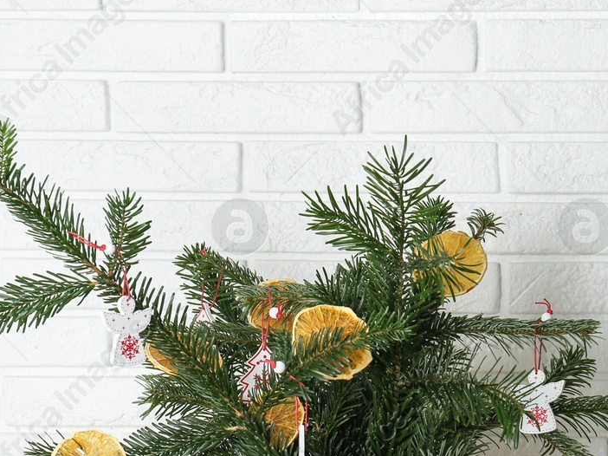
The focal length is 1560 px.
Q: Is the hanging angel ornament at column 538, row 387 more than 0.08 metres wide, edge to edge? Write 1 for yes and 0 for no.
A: 0
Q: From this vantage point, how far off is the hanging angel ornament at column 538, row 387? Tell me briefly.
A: Roughly 1.3 metres from the viewpoint.
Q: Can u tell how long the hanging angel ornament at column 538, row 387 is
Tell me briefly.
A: around 0.1 metres
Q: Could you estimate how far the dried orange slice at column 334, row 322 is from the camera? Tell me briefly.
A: Depth: 1.2 metres.
